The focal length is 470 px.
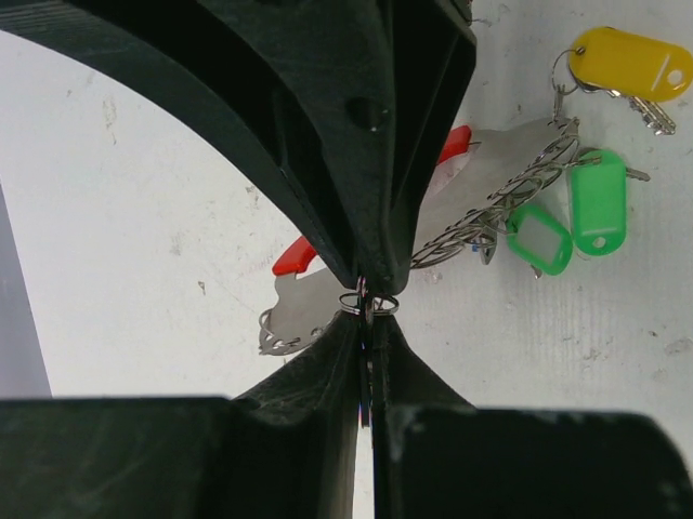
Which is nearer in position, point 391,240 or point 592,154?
point 391,240

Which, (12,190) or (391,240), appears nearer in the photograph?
(391,240)

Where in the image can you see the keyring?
(598, 203)

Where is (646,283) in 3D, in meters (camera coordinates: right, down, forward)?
(0.136, 0.011, 0.199)

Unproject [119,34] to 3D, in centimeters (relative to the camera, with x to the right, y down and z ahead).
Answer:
(-3.5, -3.6, 7.7)

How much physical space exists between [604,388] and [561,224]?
8.4 centimetres

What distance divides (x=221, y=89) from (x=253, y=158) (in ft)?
0.070

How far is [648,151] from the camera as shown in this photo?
0.190 meters

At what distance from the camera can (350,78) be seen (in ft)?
0.259

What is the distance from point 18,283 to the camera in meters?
0.534

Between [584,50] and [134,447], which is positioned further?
[584,50]

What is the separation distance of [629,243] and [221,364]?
0.975 feet

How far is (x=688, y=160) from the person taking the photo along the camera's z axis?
182 mm

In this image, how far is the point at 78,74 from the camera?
1.310ft

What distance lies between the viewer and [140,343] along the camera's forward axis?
428 millimetres

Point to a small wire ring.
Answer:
(349, 303)

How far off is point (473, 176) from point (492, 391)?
0.118 meters

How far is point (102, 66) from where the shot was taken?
8.9cm

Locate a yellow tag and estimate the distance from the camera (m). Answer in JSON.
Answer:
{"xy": [632, 63], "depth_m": 0.179}

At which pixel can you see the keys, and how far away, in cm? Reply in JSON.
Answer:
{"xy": [645, 110], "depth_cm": 18.7}

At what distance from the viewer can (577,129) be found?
0.199 meters
